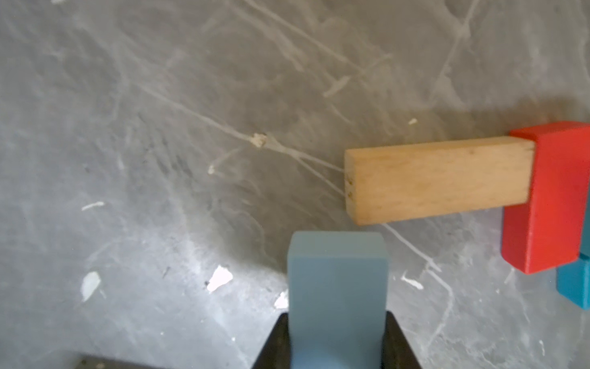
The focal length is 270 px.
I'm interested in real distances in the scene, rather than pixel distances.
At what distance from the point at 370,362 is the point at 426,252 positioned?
0.190 feet

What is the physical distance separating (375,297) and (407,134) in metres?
0.06

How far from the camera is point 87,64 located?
0.289 ft

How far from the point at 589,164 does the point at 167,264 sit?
0.17 m

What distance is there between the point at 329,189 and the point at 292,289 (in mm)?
41

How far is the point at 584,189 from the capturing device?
0.331 feet

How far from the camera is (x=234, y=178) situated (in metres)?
0.10

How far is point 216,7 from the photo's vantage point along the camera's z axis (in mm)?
86

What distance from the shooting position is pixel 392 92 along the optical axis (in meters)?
0.10

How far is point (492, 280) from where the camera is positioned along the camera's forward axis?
0.13 metres

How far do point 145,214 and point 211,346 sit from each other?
0.193 ft

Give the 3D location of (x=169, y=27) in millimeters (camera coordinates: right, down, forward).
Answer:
(-38, -45, 87)

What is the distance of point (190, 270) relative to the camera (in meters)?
0.11

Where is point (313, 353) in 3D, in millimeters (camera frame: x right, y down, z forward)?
(6, 46, 80)

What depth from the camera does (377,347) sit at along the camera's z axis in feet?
0.26

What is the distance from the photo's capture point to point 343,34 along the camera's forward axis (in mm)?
91

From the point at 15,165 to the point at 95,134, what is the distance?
0.080 feet

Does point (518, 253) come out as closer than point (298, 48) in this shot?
No

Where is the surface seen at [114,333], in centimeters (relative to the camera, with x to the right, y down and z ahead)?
(-6.7, 5.2, 11.3)

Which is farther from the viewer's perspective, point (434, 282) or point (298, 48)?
point (434, 282)
